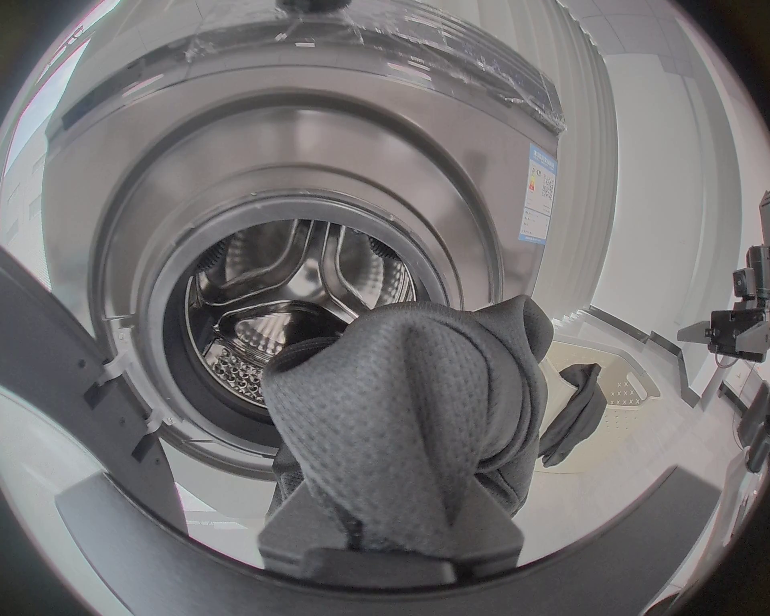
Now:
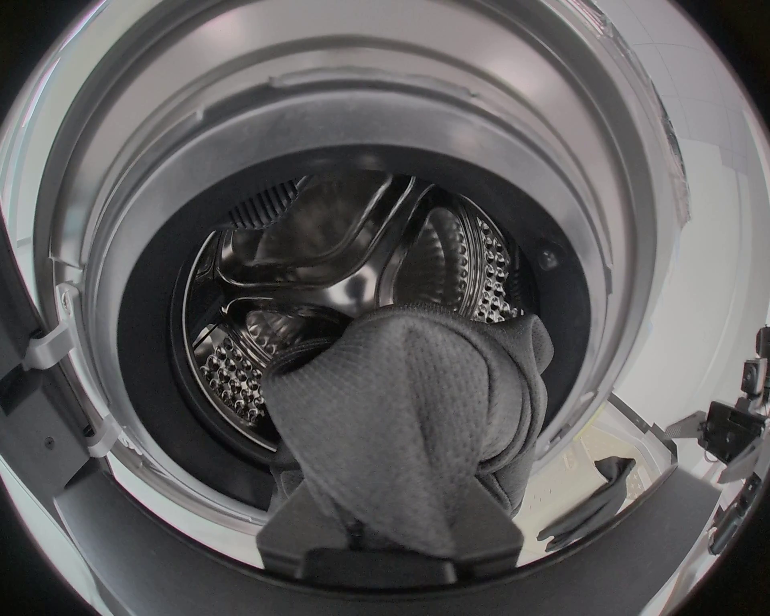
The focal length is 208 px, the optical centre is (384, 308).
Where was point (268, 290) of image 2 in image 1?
[243, 301]
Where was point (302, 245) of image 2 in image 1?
[257, 259]
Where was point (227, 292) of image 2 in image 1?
[214, 312]
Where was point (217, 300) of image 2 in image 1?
[208, 321]
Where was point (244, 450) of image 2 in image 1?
[251, 411]
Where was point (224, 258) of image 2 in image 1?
[203, 288]
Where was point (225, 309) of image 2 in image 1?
[216, 327]
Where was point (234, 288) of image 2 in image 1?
[218, 308]
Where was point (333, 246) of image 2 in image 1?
[280, 252]
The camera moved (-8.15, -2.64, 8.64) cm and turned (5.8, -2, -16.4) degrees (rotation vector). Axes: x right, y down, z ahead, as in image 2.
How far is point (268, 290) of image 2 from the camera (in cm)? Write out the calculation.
Same point in image 1: (243, 301)
Lens distortion: too large to triangulate
Estimated depth: about 33.5 cm
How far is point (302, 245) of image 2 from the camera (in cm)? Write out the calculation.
Same point in image 1: (257, 259)
Lens distortion: too large to triangulate
Estimated depth: about 31.7 cm
